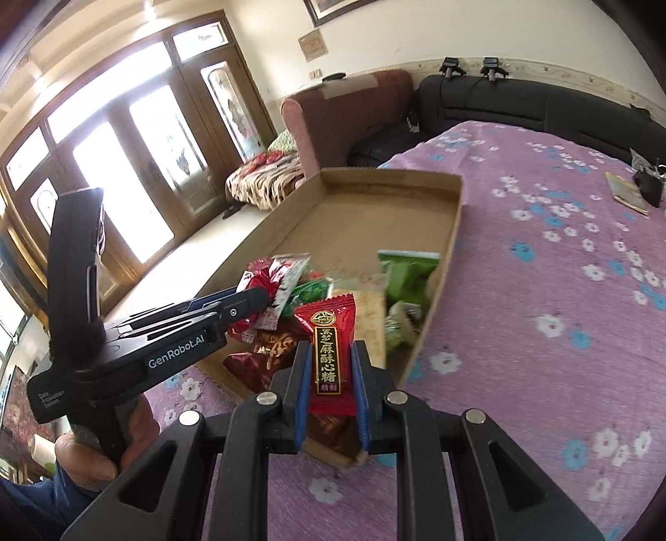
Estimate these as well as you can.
- point (x=336, y=172) depth value (millimeters): 339
- point (x=276, y=187) depth value (millimeters): 1691
- point (x=388, y=431) depth value (millimeters): 66
- point (x=191, y=274) depth value (millimeters): 1955
- point (x=439, y=313) depth value (millimeters): 191
- point (x=215, y=328) depth value (millimeters): 116
- depth at point (x=350, y=301) (millimeters): 146
- 3D dist point (x=439, y=313) to point (x=191, y=274) (millimeters): 2187
